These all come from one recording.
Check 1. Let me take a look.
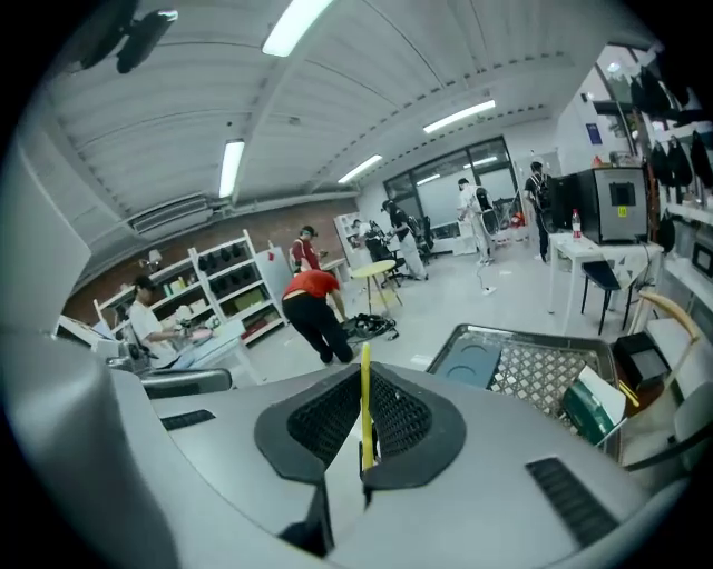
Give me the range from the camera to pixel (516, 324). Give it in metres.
about 1.23 metres
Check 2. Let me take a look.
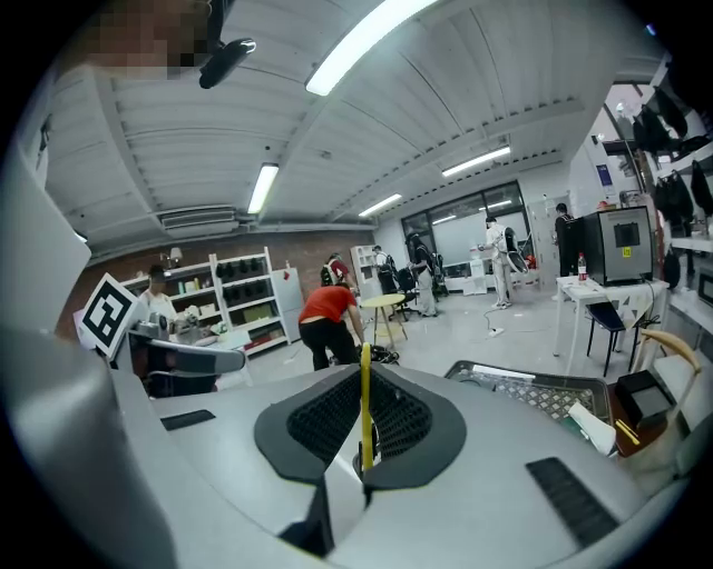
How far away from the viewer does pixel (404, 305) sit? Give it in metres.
about 3.48 metres
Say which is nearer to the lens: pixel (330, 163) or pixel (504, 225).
pixel (330, 163)
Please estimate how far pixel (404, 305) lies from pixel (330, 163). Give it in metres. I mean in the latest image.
about 2.99 metres
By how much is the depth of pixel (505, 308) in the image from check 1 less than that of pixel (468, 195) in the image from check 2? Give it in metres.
2.08 metres
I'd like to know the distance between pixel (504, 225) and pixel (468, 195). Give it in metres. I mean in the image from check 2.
about 1.16 metres
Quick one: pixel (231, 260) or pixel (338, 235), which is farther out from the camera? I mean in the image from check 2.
pixel (338, 235)
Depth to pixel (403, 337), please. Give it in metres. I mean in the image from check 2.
about 2.48 metres
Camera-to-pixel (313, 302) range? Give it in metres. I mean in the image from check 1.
about 1.35 metres
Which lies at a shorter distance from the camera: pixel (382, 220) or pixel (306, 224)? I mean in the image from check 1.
pixel (306, 224)
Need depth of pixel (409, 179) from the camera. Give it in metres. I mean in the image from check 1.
about 4.18 metres
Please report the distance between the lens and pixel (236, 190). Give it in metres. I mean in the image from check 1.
about 2.31 metres
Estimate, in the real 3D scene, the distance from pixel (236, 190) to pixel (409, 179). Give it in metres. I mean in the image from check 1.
about 4.17 metres
